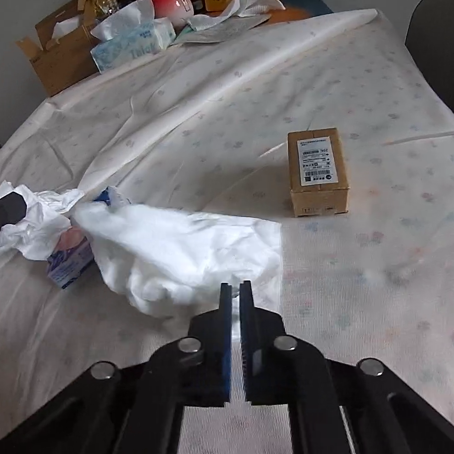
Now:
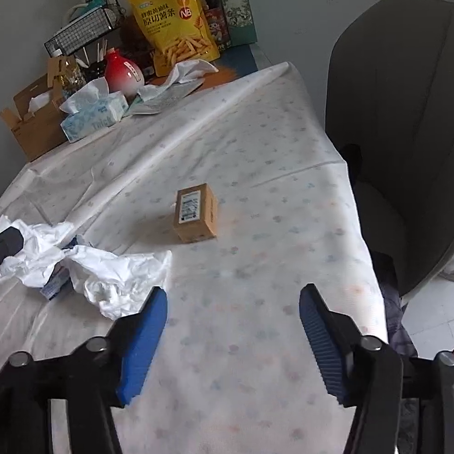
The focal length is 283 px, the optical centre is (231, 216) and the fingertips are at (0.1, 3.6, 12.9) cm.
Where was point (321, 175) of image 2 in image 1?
out of view
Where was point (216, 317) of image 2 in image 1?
[360, 347]
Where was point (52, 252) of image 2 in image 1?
[58, 221]
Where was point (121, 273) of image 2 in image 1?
[199, 255]
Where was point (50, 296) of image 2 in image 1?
[65, 282]
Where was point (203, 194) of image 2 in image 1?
[335, 143]
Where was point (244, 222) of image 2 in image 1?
[385, 195]
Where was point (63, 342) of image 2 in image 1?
[87, 342]
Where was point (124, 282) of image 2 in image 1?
[204, 272]
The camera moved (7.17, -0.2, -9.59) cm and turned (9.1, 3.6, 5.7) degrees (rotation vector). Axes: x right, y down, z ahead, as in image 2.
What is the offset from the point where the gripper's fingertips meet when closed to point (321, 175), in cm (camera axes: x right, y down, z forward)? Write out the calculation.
Same point in image 1: out of view, so can't triangulate
Depth ≈ 27.5 cm
Right of the camera ≈ 9.1 cm
Down from the camera ≈ -4.2 cm
Offset = (right, down, depth) - fingertips = (9.1, -4.2, 27.5) - (0.1, 3.6, 12.9) = (9.0, -7.8, 14.6) cm
Between the fingers? no
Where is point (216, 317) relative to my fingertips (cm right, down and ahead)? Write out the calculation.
Same point in image 1: (360, 347)
Lens distortion: too large to triangulate
Depth ≈ 19.9 cm
Right of the camera ≈ -1.1 cm
Down from the camera ≈ 7.4 cm
Offset = (right, down, depth) - fingertips = (-1.1, 7.4, 19.9) - (0.1, 3.6, 12.9) = (-1.2, 3.8, 7.0) cm
Between the fingers? no
